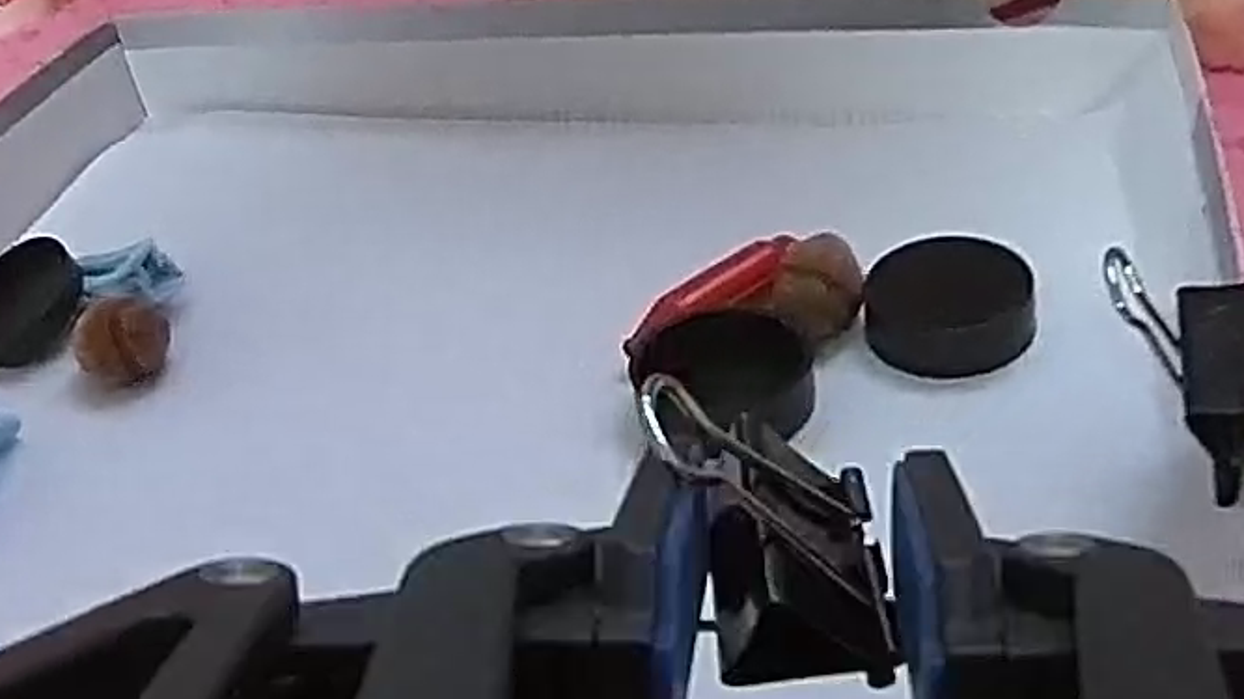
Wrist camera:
To slide the black cap at <952, 304> away from the black binder clip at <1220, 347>, which way should I push it, left or right, from the camera's view?
a) right
b) left

b

With x increasing rightward, is the step dx from the image centre to the black binder clip positive?
a) yes
b) no

a

If you counted objects on each side of the photo's vertical midline, which side's count, right or left, would include the shallow white tray at <422, 220>?
a) right
b) left

b

